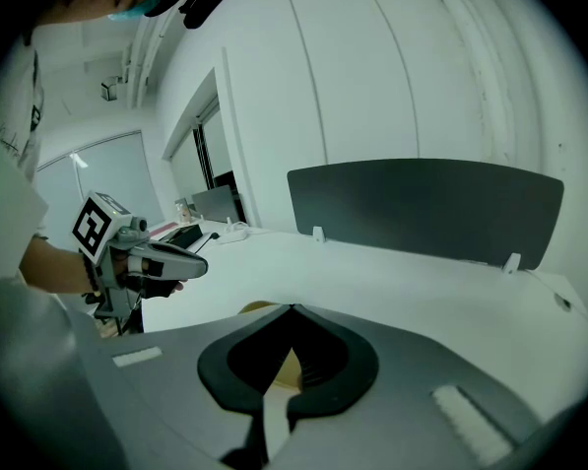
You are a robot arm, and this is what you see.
(1) I want to know how far the point at (364, 214) is from the camera. Answer in m. Round it.
Solution: Approx. 0.4 metres.
(2) Which is nearer to the camera, would you say: the point at (178, 148) or the point at (213, 256)?
Solution: The point at (213, 256).
(3) Taking the point at (193, 181) as the closer one, how much farther is the point at (171, 211)? Answer in m. Round it.
Solution: Approx. 0.5 metres.
(4) The point at (163, 168) vs the point at (421, 152), which is nearer the lens?
Solution: The point at (421, 152).
